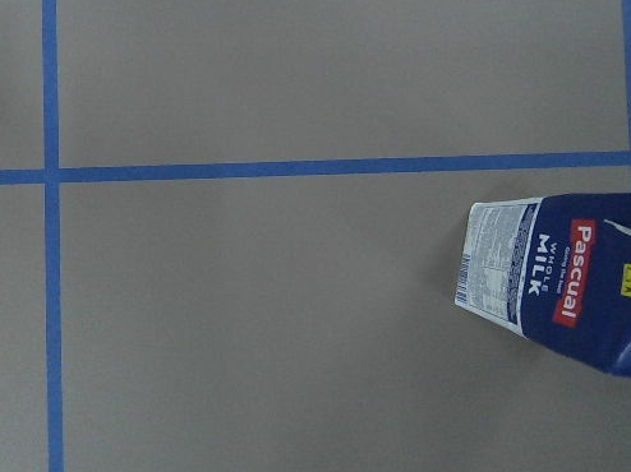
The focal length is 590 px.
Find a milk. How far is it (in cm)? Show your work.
Position in the image: (576, 283)
Edge pixels: (569, 194), (569, 357)
Apparent size = 357 − 194 = 163 px
Actual size ≈ 7.5 cm
Distance from the camera = focal length × actual size ÷ apparent size = 590 × 7.5 ÷ 163 = 27.1 cm
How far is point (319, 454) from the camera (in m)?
0.401
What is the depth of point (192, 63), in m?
0.411
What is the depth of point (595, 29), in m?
0.412
